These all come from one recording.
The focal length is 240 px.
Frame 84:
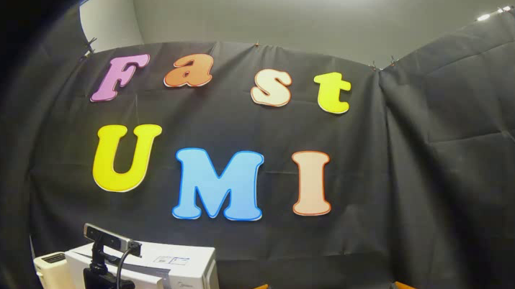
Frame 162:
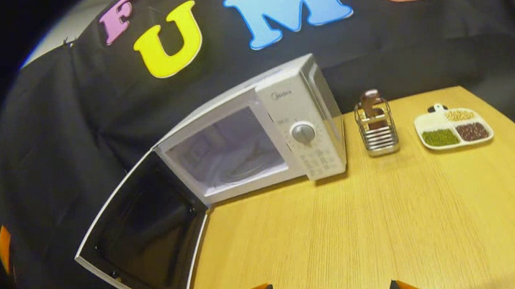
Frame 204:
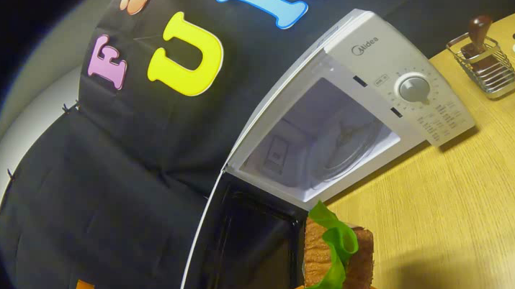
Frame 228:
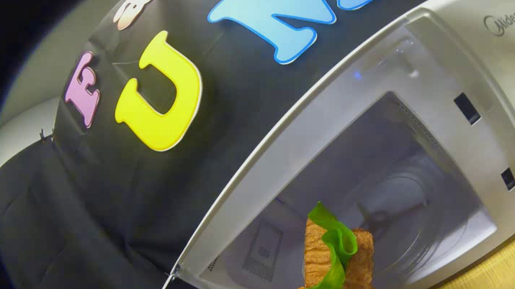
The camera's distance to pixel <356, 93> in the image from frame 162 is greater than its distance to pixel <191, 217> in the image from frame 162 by 15.9 cm.
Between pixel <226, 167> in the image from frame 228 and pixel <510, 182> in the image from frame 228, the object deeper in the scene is pixel <226, 167> in the image from frame 228.
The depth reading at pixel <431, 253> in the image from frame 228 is 15.2 cm.
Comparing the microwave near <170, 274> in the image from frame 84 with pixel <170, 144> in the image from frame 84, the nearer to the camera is the microwave near <170, 274> in the image from frame 84.
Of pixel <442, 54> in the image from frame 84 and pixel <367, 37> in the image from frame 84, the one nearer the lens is pixel <442, 54> in the image from frame 84.
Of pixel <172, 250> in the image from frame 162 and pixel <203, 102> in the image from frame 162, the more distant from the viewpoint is pixel <203, 102> in the image from frame 162.
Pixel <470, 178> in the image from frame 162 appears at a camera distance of 23.9 cm.
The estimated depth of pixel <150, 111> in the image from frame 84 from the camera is 96.5 cm.
